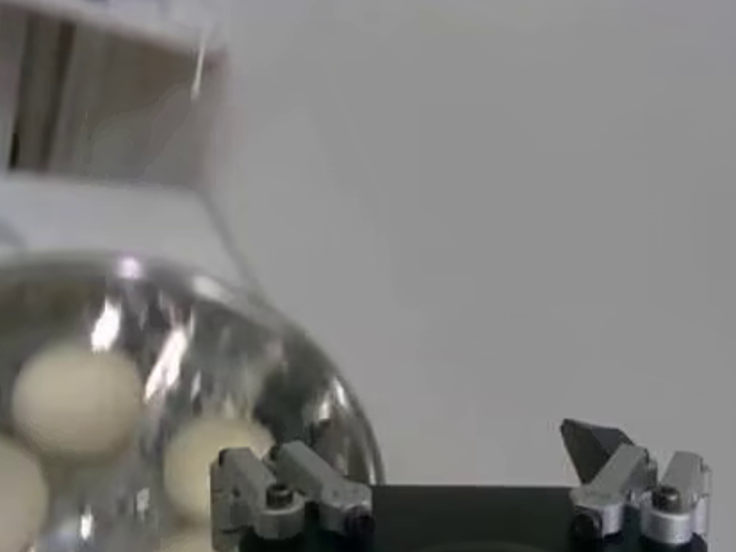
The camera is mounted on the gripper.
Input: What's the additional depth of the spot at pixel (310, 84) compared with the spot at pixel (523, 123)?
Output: about 27.0 cm
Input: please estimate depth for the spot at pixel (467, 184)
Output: about 55.2 cm
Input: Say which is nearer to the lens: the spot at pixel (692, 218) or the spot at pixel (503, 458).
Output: the spot at pixel (692, 218)
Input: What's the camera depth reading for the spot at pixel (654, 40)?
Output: about 41.4 cm
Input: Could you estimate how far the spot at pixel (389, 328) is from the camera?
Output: about 63.9 cm
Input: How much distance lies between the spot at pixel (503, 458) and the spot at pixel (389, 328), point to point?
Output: about 19.3 cm
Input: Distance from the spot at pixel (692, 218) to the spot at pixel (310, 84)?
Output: about 52.8 cm
